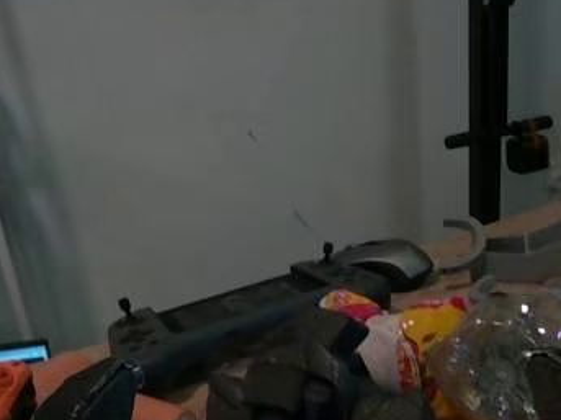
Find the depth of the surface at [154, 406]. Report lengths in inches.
14.3 inches.

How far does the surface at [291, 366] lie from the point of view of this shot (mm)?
306 millimeters.

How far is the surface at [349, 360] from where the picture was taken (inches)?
12.5 inches.

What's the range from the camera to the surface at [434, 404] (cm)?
33.1 centimeters.

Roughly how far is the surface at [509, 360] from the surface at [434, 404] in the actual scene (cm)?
5.2 centimeters.

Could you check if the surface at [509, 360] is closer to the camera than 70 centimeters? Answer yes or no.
Yes.

